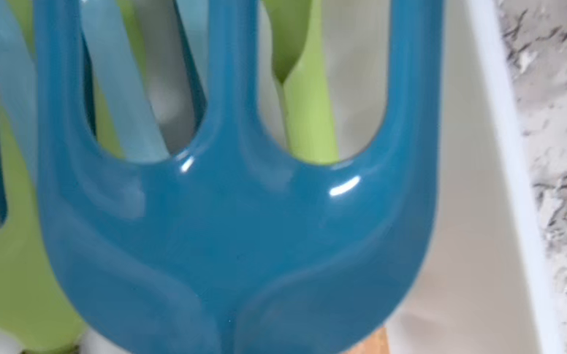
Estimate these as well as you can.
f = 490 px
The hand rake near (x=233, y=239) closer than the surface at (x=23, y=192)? Yep.
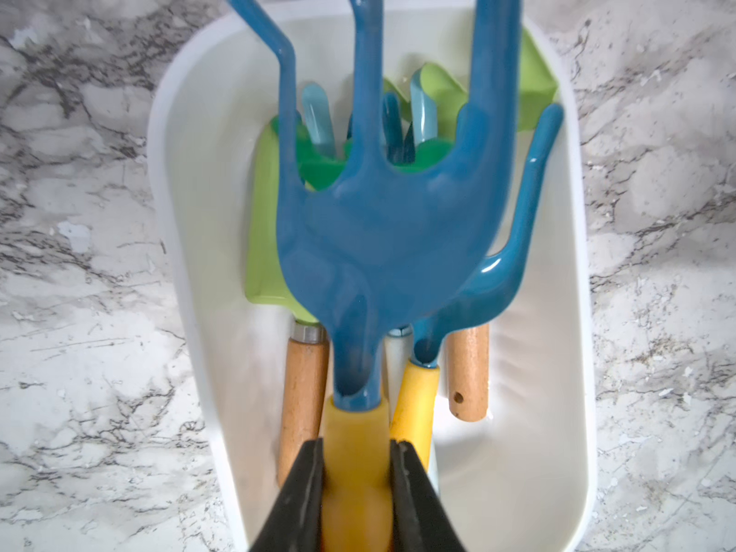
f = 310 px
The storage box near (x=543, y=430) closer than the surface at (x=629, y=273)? Yep.
